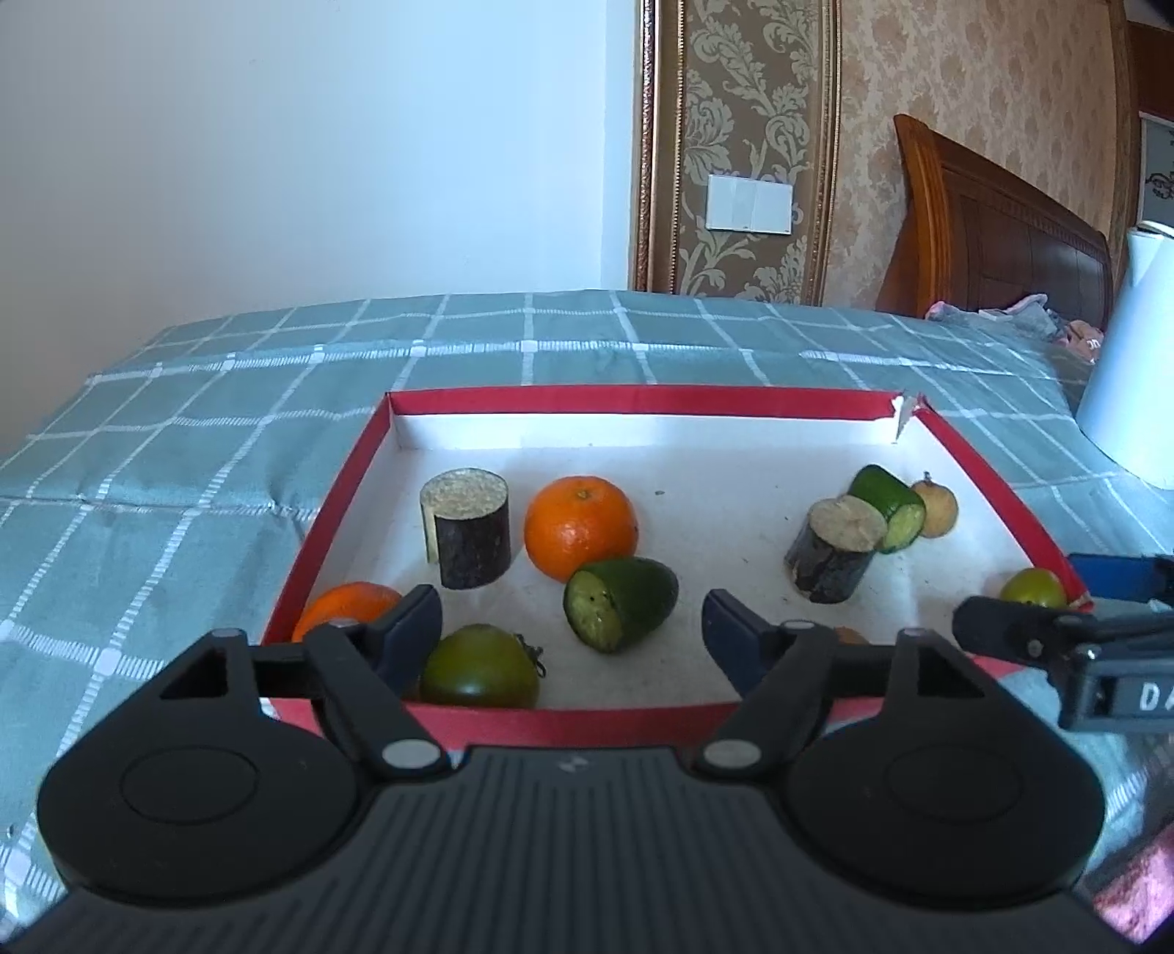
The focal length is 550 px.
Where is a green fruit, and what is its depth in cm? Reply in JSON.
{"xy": [613, 601], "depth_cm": 16.7}
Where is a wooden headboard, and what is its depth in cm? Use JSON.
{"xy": [984, 240], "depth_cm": 93.3}
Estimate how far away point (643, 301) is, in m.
0.548
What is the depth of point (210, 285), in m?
0.650
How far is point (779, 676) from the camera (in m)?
0.078
